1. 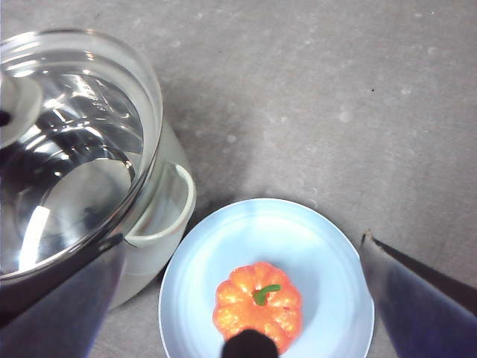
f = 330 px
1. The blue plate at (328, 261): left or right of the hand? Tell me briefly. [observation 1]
Hmm, right.
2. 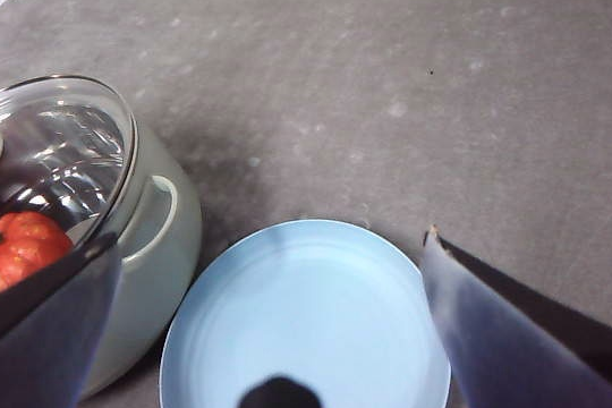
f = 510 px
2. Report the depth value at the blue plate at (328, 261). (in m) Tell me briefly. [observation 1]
About 0.344 m.
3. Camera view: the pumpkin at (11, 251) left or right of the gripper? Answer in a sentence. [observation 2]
Pretty sure it's left.
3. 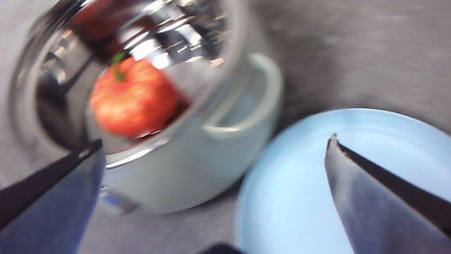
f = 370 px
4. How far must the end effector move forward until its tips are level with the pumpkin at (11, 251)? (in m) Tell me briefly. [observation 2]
About 0.203 m.
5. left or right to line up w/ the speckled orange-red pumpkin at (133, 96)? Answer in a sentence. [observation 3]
That's left.
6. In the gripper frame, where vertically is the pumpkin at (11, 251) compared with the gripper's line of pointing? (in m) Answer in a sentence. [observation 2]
Nudge it 0.133 m down.
